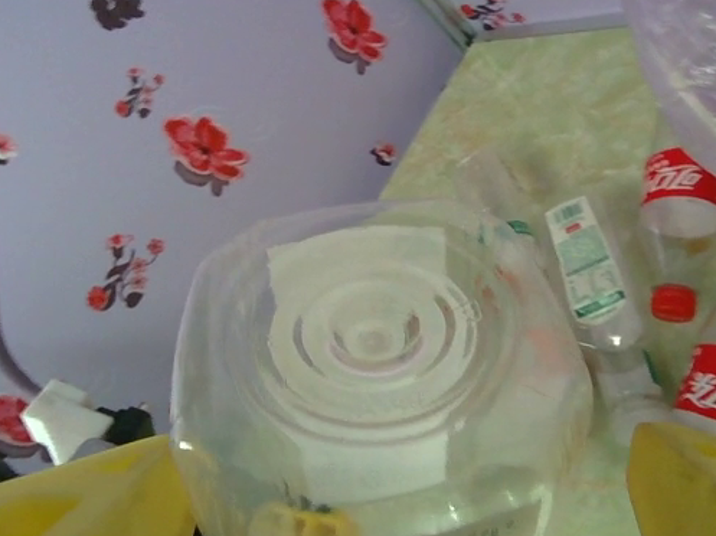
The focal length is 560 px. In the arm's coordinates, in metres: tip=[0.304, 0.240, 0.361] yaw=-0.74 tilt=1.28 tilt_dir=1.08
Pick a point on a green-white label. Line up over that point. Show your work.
Green-white label: pixel (587, 264)
Where the gripper would land: below the image
Offset right in the image ≈ -0.053 m
Offset up in the image ≈ 0.251 m
Image right, in the arm's axes = (cos(yaw), sin(yaw)) = (cos(-0.74), sin(-0.74)) = (0.738, -0.674)
Image up, in the arm's axes = (-sin(yaw), cos(yaw)) = (0.674, 0.738)
Move = offset right * image right + offset up * image up = -0.053 * (0.738, -0.674) + 0.251 * (0.674, 0.738) = (0.130, 0.221) m
Goal = tip + move = (0.304, 0.240) + (0.130, 0.221) = (0.434, 0.461) m
Distance to move = sqrt(0.130^2 + 0.221^2) = 0.256 m
Lined up before moving (within 0.02 m)? 0.256 >= 0.02, so no
